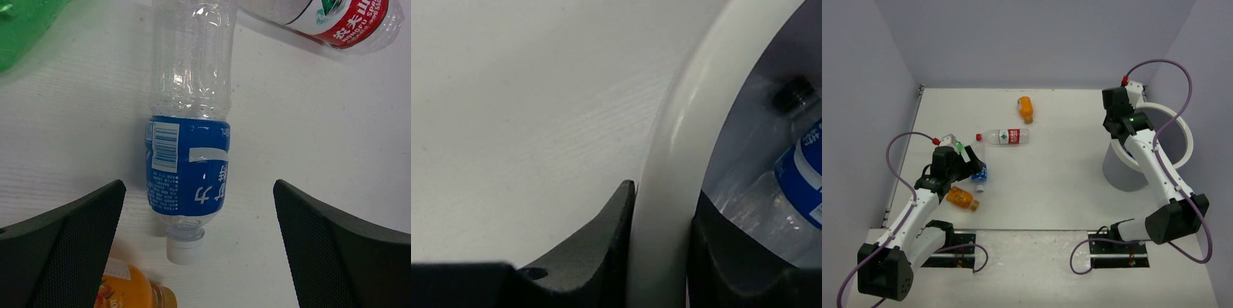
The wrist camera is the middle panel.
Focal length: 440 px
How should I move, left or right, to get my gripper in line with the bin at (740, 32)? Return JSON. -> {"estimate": "right"}
